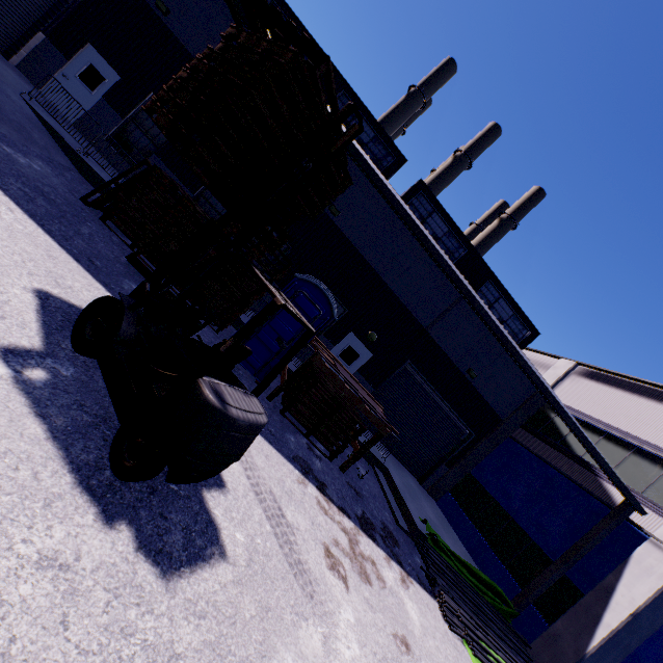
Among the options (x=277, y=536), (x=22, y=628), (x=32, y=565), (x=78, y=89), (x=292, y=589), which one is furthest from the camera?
(x=78, y=89)

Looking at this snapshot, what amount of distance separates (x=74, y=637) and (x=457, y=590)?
9796 millimetres

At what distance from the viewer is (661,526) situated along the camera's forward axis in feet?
32.1

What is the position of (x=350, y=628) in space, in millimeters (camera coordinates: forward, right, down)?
(4258, 248, 3798)

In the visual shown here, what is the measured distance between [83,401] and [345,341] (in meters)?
11.6

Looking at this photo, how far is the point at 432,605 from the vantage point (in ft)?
23.2

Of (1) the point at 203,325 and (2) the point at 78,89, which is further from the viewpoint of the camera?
(2) the point at 78,89

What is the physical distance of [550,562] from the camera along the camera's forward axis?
11.1m

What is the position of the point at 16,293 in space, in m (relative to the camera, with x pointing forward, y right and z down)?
(3.86, -3.66, -0.44)

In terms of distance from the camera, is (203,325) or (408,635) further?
(408,635)

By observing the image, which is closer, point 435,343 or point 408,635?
point 408,635

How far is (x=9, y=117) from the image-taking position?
7.97 metres

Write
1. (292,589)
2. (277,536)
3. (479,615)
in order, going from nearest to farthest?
(292,589), (277,536), (479,615)

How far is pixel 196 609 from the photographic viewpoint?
2.79 metres

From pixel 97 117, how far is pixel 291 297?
11.0 metres

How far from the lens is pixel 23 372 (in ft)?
10.3

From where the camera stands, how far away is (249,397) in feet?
12.2

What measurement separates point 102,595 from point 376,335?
12917 millimetres

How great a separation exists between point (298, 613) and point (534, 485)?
1329 centimetres

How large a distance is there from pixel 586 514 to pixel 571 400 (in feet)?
18.0

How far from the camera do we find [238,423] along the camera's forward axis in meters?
3.22

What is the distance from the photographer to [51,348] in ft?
12.0

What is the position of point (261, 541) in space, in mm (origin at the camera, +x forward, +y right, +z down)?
(4098, -863, 2593)
